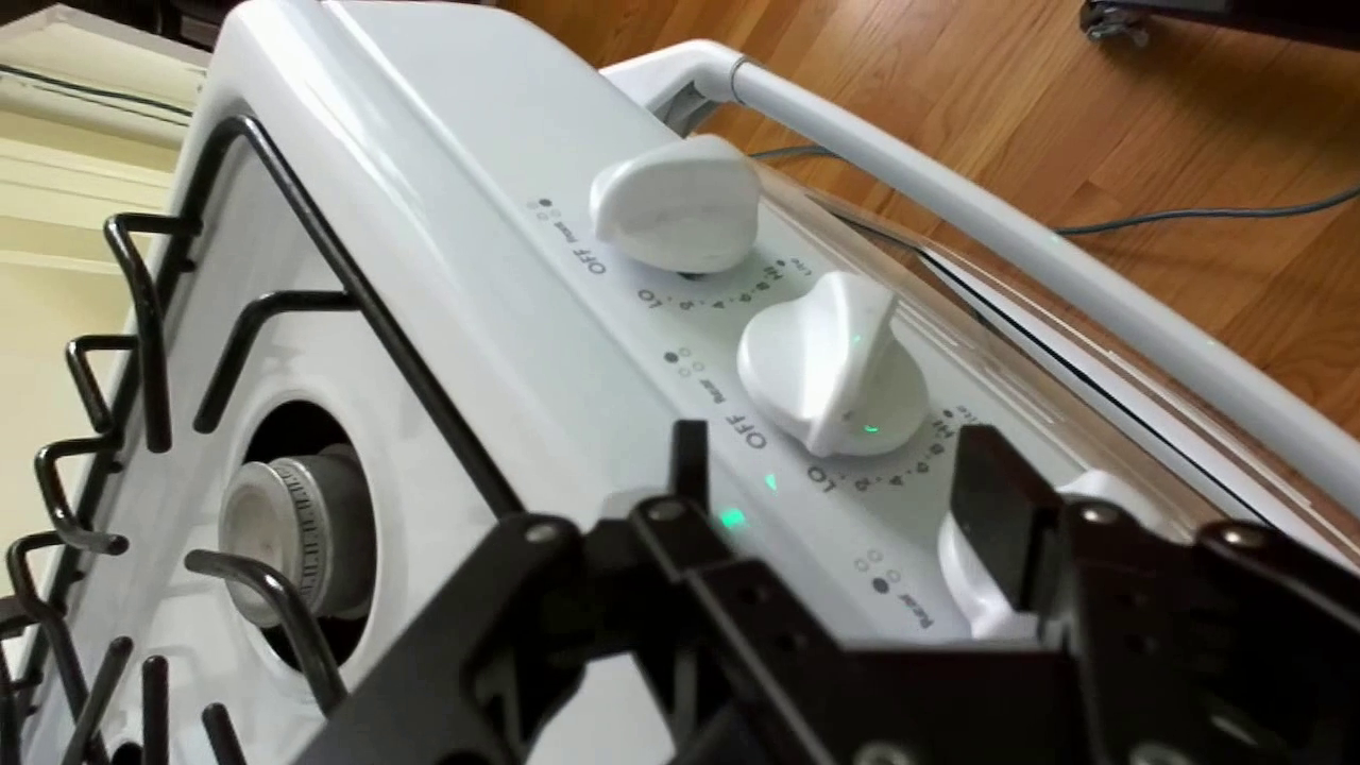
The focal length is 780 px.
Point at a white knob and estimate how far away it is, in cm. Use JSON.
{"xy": [833, 380], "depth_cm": 18.5}
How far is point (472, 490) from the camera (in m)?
0.226
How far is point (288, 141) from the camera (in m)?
0.253
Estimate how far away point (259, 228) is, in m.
0.294
